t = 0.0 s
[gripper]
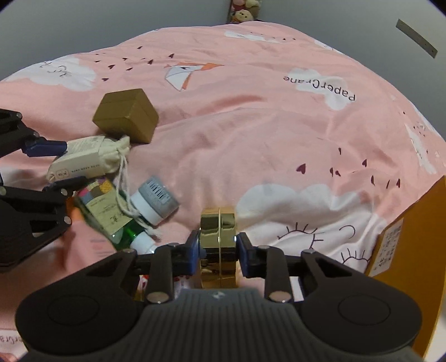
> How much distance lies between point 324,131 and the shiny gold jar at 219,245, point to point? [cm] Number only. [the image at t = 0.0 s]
30.5
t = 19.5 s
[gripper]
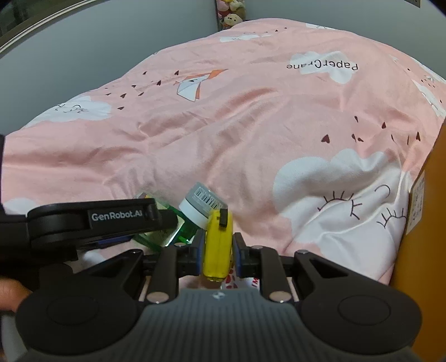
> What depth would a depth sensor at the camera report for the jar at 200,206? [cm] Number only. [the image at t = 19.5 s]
19.8
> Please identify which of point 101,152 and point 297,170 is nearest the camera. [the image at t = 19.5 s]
point 297,170
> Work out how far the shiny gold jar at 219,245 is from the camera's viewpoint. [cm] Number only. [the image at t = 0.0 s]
11.9
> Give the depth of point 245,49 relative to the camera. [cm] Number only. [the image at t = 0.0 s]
43.9
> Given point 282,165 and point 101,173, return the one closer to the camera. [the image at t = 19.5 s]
point 282,165
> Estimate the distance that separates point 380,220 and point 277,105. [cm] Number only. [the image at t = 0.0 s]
23.1
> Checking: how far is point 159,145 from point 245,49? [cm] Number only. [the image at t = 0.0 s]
38.8
